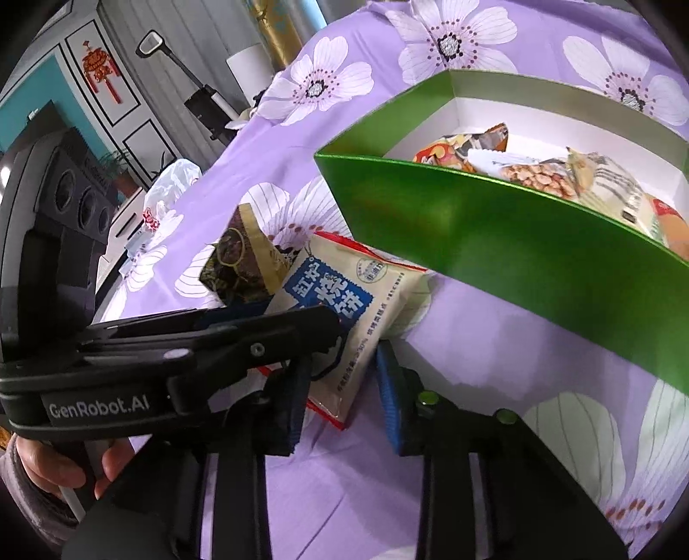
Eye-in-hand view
- Seen from the camera, which is farther off, the point at <367, 110> or the white plastic bag near <172, 185>?
- The white plastic bag near <172, 185>.
- Is the camera closer to the box near <495, 241> than to the point at <298, 129>?
- yes
- How far does the point at <429, 136> lie from the point of view of this shot in cm?
- Approximately 20.1 cm.
- At what distance from the camera does the point at <452, 105> appear in cm?
- 21.1 cm.
- depth from camera for the point at <402, 294>
(in cm)
- Maybe 12.1 cm.
